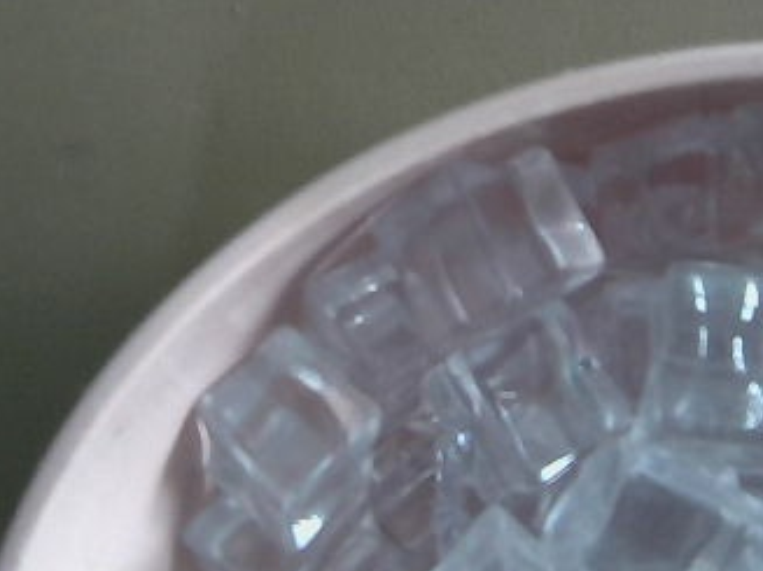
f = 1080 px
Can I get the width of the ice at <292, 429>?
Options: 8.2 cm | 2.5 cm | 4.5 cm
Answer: 2.5 cm
